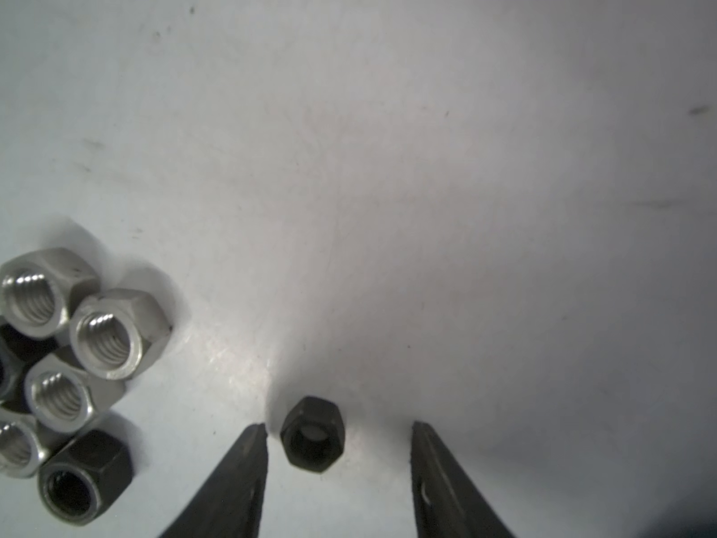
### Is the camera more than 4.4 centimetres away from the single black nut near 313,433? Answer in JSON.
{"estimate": true}

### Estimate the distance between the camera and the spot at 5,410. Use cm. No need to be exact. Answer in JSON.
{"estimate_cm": 9}

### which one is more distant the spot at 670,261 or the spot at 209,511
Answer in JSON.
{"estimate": "spot at 670,261"}

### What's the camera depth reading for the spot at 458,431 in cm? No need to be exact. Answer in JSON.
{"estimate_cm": 10}

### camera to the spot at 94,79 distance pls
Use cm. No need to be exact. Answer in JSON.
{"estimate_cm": 8}

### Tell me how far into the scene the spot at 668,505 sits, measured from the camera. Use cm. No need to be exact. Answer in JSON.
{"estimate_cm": 10}

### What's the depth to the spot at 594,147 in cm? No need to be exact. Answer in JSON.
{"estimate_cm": 8}

